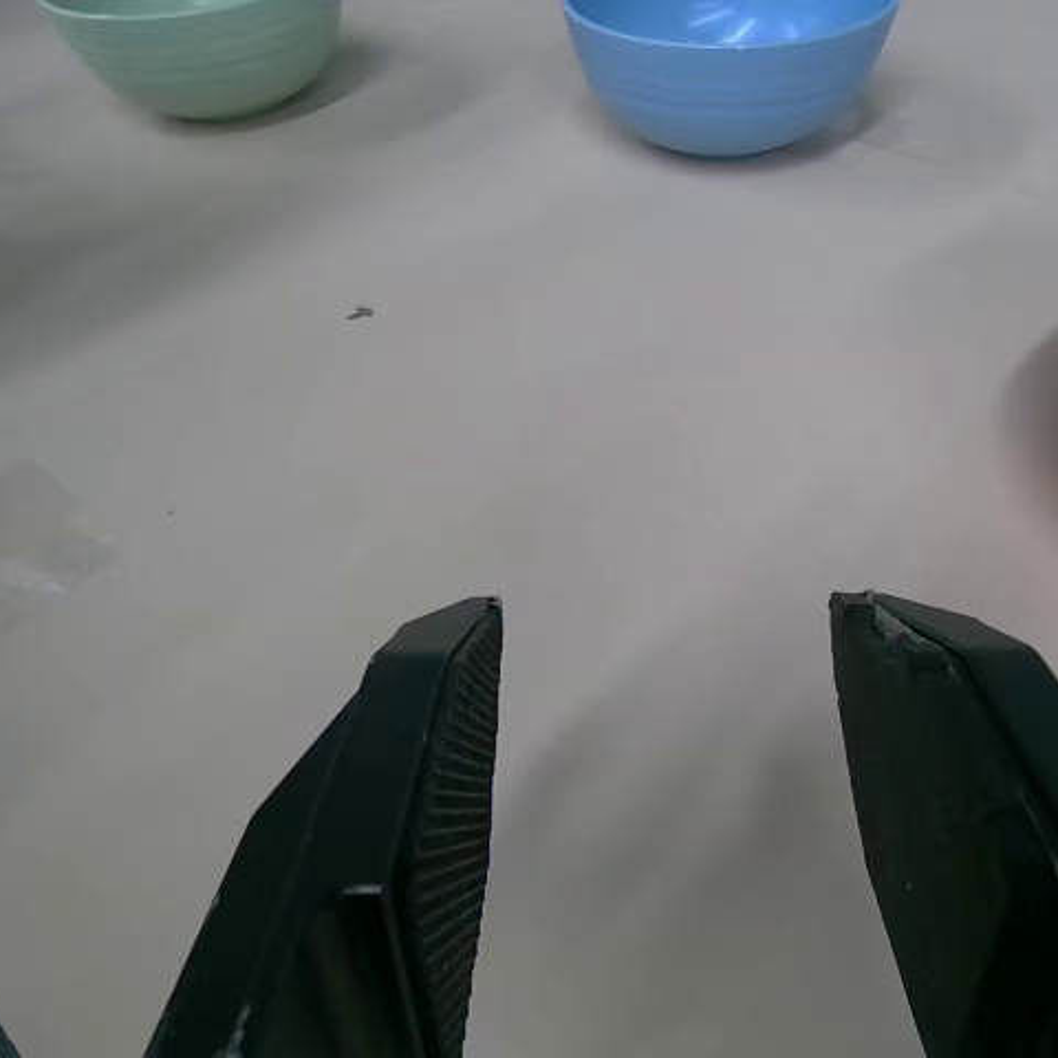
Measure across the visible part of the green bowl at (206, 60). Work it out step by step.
Actual size ≈ 10.3 cm
Edges: (82, 60), (327, 60)
Apparent size = 327 − 82 = 245 px
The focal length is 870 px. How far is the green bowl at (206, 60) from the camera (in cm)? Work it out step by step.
Depth = focal length × actual size ÷ apparent size = 870 × 10.3 ÷ 245 = 36.6 cm
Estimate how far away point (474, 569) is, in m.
0.218
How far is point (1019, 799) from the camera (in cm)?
6.1
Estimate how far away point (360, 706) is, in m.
0.072
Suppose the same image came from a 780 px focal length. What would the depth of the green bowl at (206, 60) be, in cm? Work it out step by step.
Depth = focal length × actual size ÷ apparent size = 780 × 10.3 ÷ 245 = 32.8 cm
